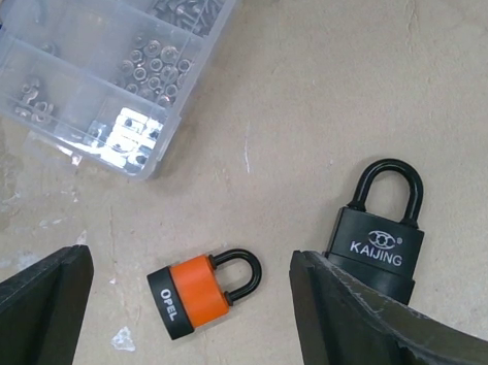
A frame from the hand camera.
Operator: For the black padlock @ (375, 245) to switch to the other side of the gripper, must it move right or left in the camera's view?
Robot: left
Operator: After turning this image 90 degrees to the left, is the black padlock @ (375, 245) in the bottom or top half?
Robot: top
